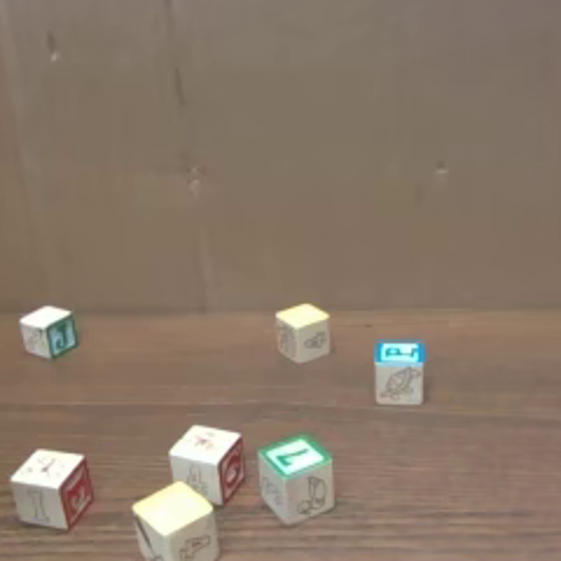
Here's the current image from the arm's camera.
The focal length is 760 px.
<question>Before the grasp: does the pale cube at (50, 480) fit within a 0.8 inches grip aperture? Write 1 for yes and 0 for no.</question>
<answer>0</answer>
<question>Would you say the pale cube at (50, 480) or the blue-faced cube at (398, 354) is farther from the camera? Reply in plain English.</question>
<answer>The blue-faced cube is deeper.</answer>
